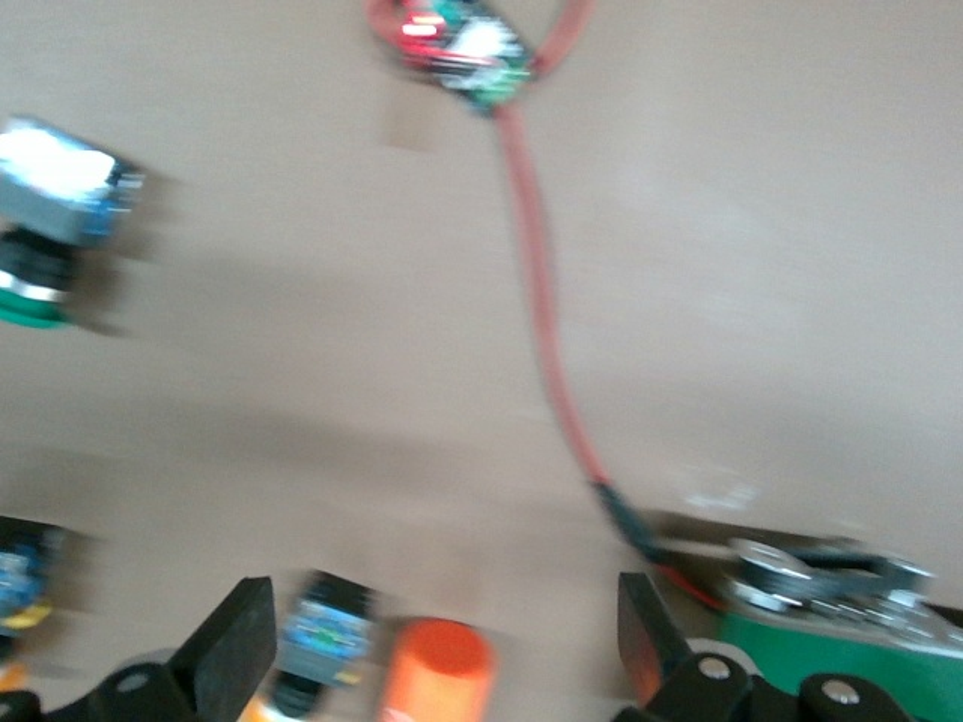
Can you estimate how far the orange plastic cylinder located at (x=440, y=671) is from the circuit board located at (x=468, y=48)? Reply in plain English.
About 28.3 cm.
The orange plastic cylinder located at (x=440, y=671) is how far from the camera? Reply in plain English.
About 27.6 cm from the camera.
